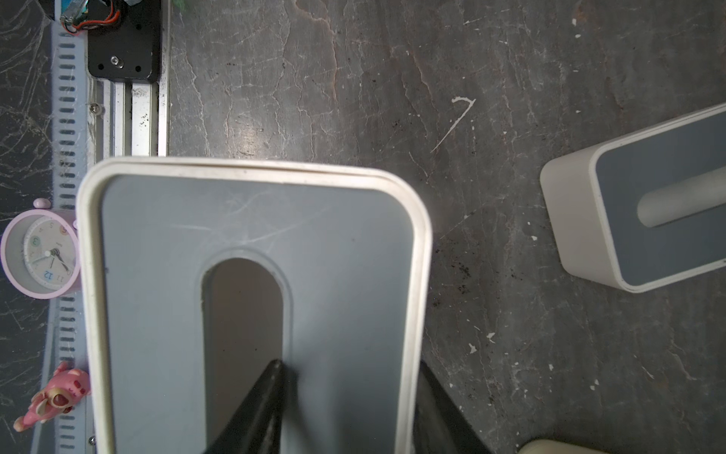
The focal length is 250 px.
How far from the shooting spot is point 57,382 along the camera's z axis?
27.4cm

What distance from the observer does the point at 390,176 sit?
0.076m

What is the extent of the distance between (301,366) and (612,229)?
0.281 meters

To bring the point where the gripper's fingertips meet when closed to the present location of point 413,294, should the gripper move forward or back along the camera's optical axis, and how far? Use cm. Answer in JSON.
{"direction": "back", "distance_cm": 1.8}

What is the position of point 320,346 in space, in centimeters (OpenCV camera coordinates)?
(-1.0, 3.6, 8.3)

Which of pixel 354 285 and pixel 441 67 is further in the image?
pixel 441 67

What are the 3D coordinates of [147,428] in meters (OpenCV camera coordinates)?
(-0.076, 0.071, 0.096)

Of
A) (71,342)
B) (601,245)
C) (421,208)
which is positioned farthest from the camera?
(71,342)

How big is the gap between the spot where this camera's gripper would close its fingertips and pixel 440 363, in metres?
0.235

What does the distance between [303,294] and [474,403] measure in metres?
0.308

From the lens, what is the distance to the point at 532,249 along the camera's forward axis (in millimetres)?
278

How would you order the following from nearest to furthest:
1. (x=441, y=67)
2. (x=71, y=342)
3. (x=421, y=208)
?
1. (x=421, y=208)
2. (x=441, y=67)
3. (x=71, y=342)

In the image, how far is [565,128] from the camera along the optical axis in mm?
270

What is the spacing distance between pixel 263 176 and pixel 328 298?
41mm

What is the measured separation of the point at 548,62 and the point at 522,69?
0.090 ft

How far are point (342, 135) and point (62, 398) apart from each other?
0.403m

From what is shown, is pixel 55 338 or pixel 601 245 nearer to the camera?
pixel 601 245

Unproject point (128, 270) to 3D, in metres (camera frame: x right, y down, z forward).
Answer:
(-0.077, 0.014, 0.089)

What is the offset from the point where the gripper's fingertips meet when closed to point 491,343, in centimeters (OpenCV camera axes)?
(15.8, 7.0, 18.9)

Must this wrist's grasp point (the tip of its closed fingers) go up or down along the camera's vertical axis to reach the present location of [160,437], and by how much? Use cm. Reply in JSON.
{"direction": "down", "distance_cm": 2.3}

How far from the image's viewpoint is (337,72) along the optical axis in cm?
27.2

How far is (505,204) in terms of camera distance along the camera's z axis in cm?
27.6

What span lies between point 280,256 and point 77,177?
350 mm

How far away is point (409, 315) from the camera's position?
7.8 centimetres

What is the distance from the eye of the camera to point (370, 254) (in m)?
0.079

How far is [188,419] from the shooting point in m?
0.094

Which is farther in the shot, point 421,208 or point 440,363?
point 440,363
